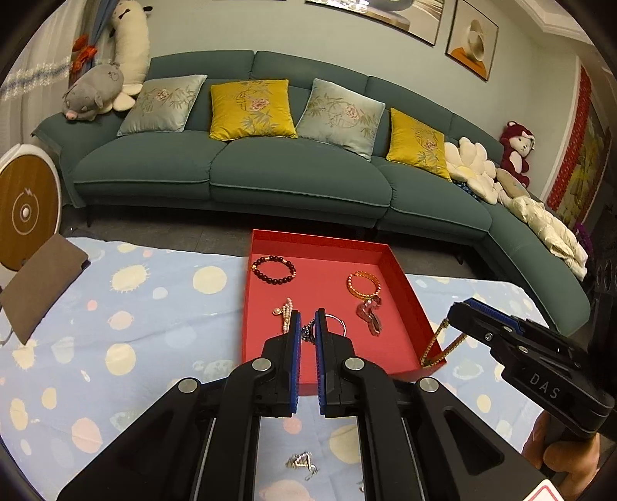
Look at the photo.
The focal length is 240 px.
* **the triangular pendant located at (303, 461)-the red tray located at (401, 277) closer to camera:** the triangular pendant
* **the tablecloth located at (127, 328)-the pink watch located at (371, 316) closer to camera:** the tablecloth
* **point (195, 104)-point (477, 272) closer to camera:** point (195, 104)
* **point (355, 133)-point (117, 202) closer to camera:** point (117, 202)
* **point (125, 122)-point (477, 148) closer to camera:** point (125, 122)
